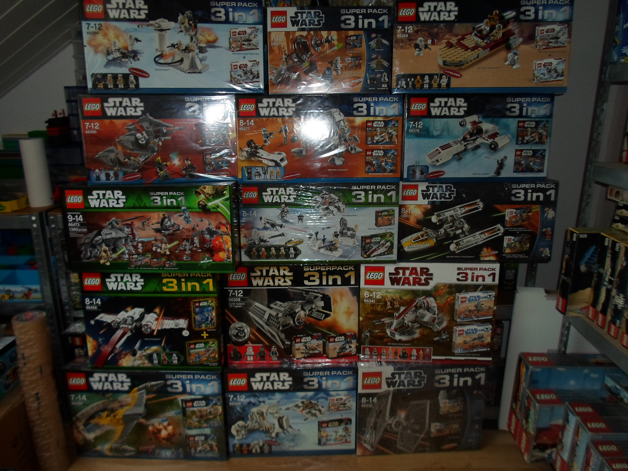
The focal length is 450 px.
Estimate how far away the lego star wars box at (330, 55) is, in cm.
146.7
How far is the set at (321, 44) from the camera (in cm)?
146.7
